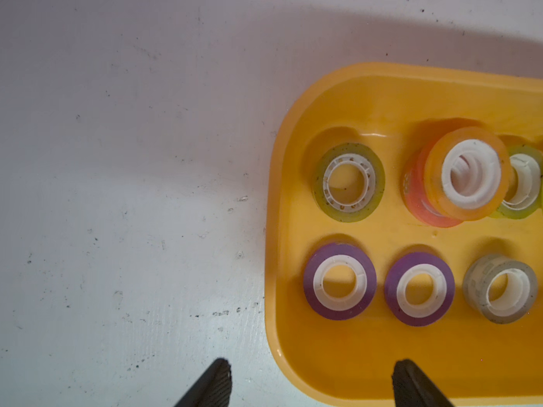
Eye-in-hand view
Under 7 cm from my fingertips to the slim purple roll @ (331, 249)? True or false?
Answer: false
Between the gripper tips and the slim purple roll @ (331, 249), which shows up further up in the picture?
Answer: the slim purple roll @ (331, 249)
